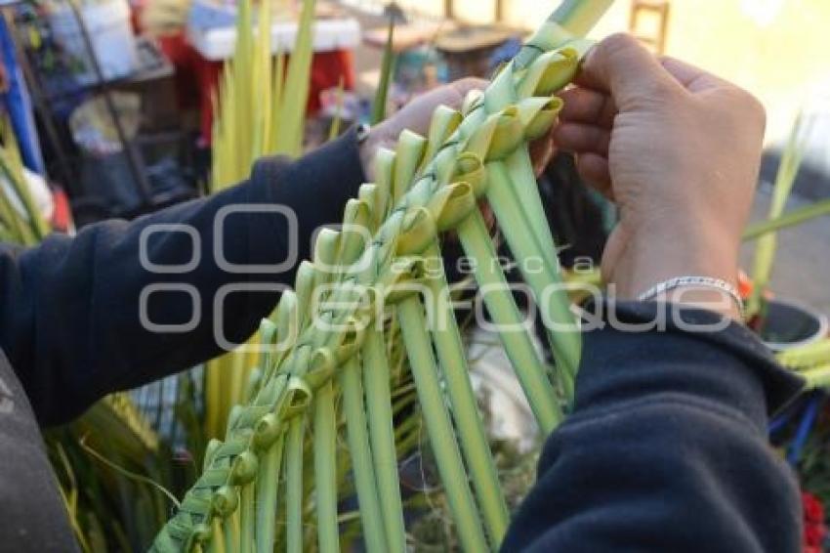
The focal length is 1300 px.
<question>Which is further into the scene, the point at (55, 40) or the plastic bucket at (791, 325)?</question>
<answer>Farther: the point at (55, 40)</answer>
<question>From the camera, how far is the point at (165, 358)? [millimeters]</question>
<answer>Maybe 1958 millimeters.</answer>
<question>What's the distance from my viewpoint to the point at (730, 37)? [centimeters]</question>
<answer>Somewhere near 498.2 centimeters.</answer>
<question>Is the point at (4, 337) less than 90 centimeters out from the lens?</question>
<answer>no</answer>
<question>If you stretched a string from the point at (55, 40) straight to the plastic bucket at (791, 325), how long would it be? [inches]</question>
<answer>Roughly 111.2 inches.</answer>
